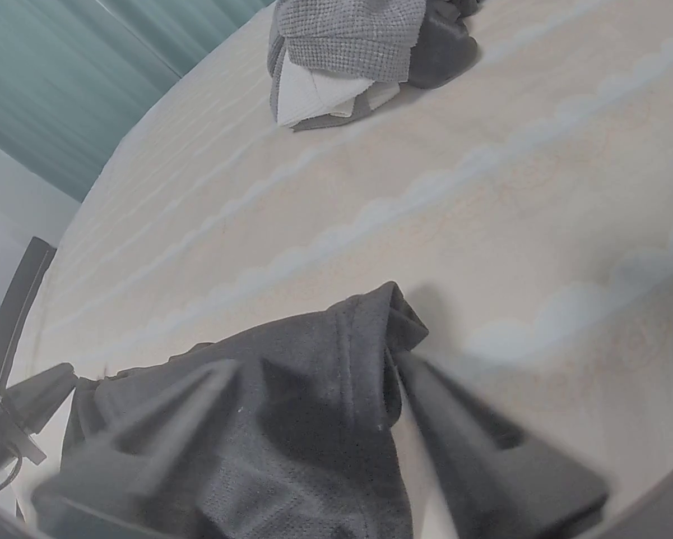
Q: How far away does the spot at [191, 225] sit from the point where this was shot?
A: 9.9 inches.
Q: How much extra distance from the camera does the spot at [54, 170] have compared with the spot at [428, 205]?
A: 55.3 inches.
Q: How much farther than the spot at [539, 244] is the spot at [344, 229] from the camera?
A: 2.1 inches.
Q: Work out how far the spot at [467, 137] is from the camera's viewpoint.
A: 5.2 inches.
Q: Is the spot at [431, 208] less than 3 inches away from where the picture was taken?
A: No.
